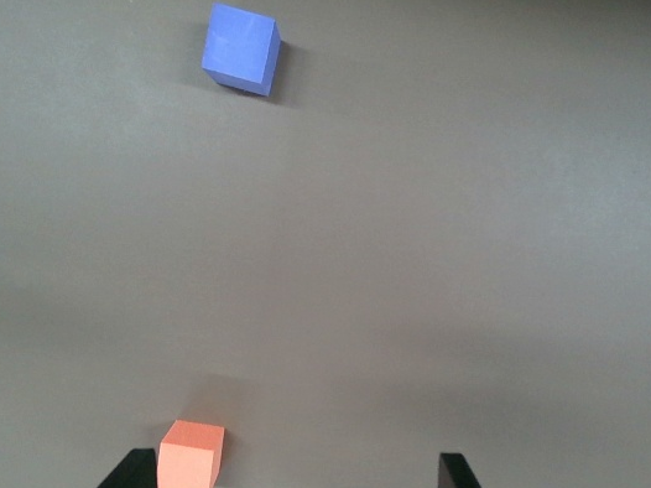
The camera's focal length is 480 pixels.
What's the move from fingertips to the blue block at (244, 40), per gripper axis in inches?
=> left: 2.8, up: 10.2, forward: 12.6
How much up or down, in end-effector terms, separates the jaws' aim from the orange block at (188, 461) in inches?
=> down: 7.0
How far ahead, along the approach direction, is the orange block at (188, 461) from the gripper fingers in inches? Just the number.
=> 13.9
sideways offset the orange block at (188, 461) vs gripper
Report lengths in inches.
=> left: 5.8
